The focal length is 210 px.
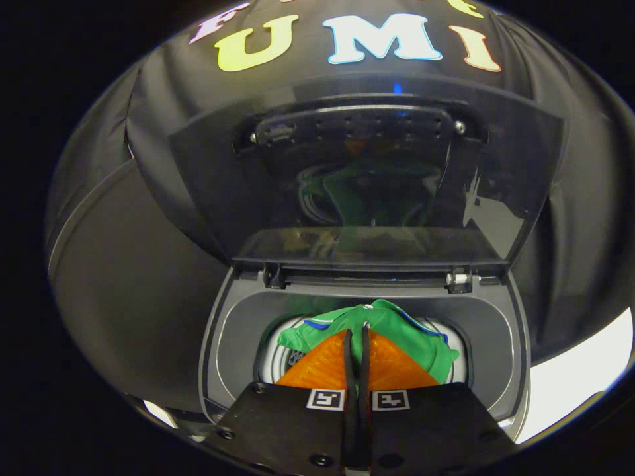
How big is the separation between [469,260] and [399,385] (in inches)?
7.74

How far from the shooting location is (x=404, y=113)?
114 mm

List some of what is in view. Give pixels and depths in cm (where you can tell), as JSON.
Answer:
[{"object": "drum", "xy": [278, 354], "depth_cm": 25.8}, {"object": "green garment", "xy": [390, 327]}, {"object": "washing machine", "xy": [503, 343], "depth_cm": 13.7}]

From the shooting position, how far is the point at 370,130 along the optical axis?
0.432 ft

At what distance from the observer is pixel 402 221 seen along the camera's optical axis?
0.189m

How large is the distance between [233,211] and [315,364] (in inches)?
7.44

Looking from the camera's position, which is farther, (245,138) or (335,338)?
(245,138)

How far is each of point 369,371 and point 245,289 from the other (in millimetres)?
231

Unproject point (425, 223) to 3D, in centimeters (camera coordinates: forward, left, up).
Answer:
(18.4, -10.2, 1.6)

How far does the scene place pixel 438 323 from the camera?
0.753ft

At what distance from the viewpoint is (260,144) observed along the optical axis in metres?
0.159

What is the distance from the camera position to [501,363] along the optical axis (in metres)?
0.124

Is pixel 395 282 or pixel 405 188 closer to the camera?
pixel 405 188

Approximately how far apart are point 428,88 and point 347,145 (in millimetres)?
81

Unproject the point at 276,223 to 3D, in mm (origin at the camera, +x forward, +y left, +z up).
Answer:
(225, 44, 17)

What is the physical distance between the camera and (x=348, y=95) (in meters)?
0.115

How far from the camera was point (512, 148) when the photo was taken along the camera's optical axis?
0.101 m
